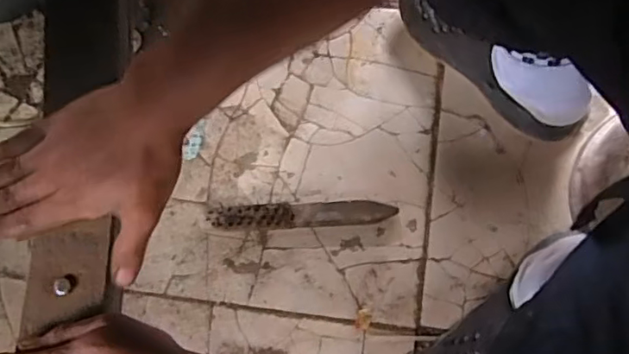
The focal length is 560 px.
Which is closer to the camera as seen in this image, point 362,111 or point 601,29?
point 601,29

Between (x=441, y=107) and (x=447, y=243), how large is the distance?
0.169m

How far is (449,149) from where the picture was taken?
2.203 feet

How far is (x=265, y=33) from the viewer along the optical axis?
13.81 inches

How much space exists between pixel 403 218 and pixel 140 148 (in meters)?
0.368

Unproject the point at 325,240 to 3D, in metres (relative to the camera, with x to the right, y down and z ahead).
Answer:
(0.014, 0.077, 0.661)

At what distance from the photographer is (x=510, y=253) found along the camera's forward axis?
0.638 m

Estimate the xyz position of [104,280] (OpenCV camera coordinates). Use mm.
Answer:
(-159, 79, 415)

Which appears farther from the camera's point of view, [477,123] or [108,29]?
[477,123]

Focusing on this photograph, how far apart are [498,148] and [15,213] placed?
0.517 meters

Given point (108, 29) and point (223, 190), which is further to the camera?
point (223, 190)

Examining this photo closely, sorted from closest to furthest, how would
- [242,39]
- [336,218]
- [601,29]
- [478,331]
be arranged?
[242,39] → [601,29] → [478,331] → [336,218]

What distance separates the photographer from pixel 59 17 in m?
0.459

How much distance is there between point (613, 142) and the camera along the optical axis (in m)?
0.590

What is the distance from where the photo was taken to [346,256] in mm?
655

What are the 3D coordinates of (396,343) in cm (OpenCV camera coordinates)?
(9.4, 19.2, 62.9)

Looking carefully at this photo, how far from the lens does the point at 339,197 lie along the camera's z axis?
673mm

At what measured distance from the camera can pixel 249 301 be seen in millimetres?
648

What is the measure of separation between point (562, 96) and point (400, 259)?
9.65 inches

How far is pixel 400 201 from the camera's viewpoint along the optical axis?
2.189ft

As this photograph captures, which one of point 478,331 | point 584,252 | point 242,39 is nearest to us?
point 242,39

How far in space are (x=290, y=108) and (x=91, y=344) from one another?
410mm

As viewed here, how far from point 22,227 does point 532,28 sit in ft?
1.562
